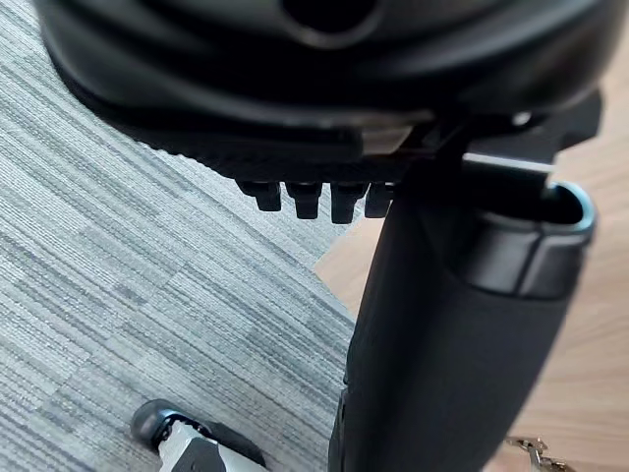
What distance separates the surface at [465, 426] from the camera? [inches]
about 2.1in
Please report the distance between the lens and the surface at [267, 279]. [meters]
about 0.550m
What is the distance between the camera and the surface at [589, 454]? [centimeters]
about 35.4cm
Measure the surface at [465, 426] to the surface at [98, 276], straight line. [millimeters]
about 545mm
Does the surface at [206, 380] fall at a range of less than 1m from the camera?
yep
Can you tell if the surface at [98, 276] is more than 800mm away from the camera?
nope
